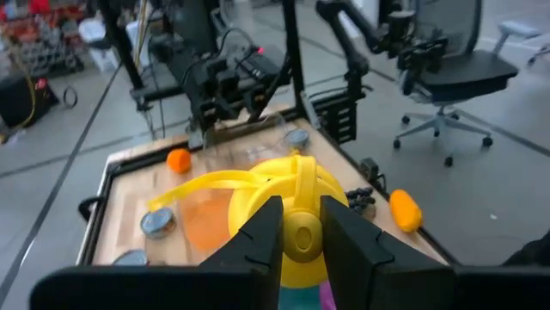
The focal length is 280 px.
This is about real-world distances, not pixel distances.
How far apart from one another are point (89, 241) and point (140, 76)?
2.644ft

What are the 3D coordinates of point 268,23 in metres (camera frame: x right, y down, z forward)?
(-0.174, -2.650, 5.500)

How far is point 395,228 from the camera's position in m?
0.613

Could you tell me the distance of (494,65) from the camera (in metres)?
1.747

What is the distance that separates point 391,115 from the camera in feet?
8.342

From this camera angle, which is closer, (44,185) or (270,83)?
(270,83)

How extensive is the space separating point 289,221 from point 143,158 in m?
1.042

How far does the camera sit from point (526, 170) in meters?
1.766

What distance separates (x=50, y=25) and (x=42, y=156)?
321.7 cm

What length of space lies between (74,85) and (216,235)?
571.8 cm

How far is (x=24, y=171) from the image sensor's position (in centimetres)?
279.1

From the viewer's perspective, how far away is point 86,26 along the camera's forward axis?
4976 millimetres

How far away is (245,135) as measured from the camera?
1.053m

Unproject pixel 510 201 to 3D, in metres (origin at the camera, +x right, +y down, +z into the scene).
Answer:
(1.353, 0.252, 1.592)

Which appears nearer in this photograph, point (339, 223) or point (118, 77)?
point (339, 223)

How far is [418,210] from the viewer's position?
1.926 feet
